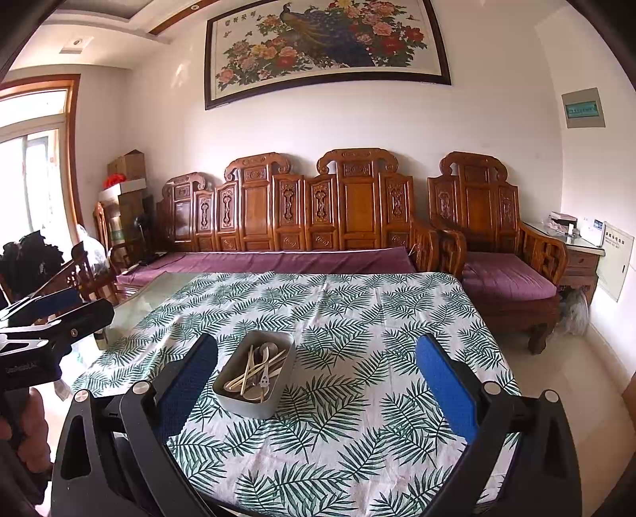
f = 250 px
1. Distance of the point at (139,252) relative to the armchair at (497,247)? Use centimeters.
Best guess: 270.8 centimeters.
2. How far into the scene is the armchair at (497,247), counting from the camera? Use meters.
I'd estimate 1.309 meters.
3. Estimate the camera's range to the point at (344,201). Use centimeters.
I'd say 151.7 centimeters.
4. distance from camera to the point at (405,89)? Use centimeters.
Its depth is about 121.4 centimeters.
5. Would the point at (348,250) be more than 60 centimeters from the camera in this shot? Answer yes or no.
Yes
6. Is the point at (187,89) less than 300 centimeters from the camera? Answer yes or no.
Yes
